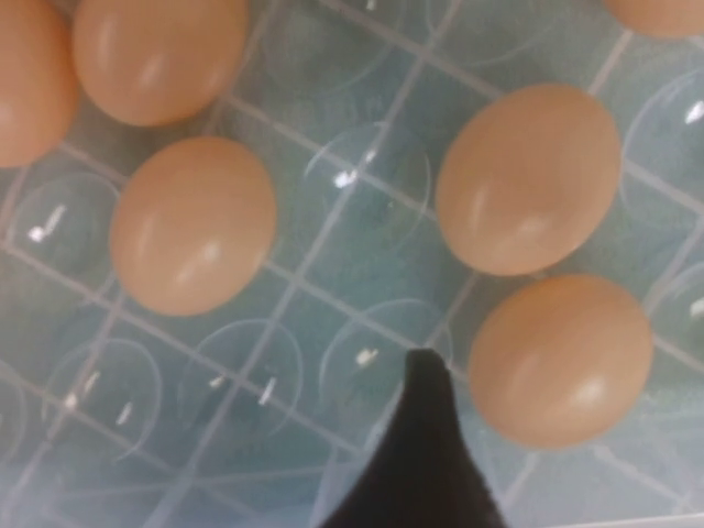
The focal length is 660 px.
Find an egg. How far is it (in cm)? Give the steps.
Pixel: (560, 358)
Endpoints: (494, 428), (627, 294)
Apparent span = √((627 − 494)² + (428 − 294)²) = 189 px
Actual span ≈ 4.9 cm
Depth = focal length × actual span ÷ apparent span = 660 × 4.9 ÷ 189 = 17.1 cm
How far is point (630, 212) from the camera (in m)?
0.20
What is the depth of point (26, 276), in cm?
22.3
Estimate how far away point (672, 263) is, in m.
0.20
